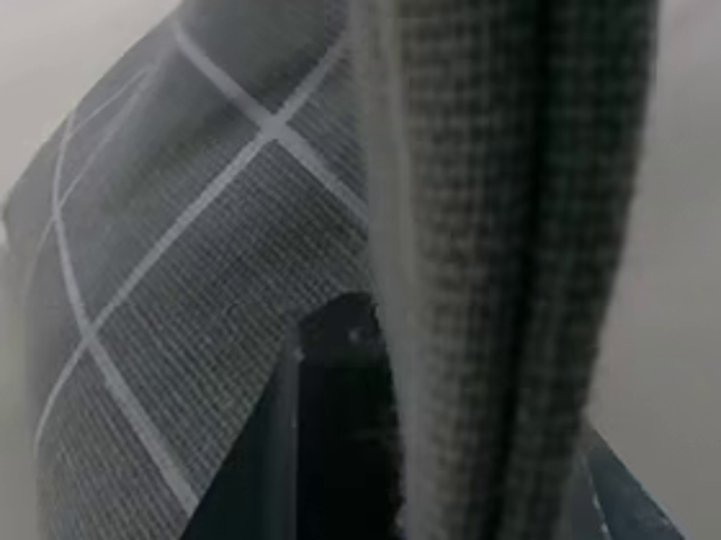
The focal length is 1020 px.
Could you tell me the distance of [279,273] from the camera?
11.4 centimetres

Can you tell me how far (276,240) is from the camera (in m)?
0.116

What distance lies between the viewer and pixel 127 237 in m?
0.139

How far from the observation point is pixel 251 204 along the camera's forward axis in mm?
122

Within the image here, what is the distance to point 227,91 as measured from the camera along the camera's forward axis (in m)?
0.136

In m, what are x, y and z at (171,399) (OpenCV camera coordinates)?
(-0.022, 0.015, 0.116)

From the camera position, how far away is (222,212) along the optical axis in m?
0.125

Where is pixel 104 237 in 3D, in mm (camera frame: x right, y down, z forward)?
(-37, -5, 145)

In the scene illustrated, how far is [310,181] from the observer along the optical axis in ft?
0.386

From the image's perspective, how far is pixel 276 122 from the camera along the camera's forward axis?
126mm

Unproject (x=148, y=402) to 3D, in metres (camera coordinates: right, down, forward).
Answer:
(-0.025, 0.015, 0.118)

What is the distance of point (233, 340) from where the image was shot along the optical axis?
11.3 centimetres
